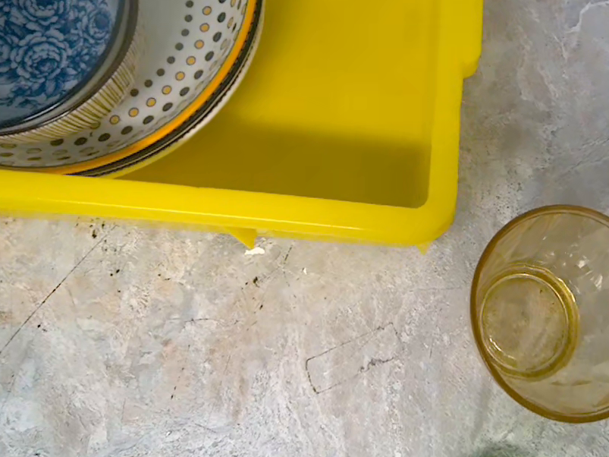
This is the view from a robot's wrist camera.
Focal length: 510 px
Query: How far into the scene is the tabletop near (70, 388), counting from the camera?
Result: About 322 mm.
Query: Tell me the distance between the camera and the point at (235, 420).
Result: About 301 mm.
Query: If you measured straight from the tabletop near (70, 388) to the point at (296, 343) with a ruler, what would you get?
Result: About 124 mm.
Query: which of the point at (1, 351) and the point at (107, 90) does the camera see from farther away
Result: The point at (1, 351).
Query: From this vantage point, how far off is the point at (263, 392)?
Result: About 301 mm.
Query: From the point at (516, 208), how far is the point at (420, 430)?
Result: About 133 mm.
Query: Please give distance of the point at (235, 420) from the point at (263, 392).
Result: About 20 mm.
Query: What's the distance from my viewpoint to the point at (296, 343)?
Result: About 303 mm.
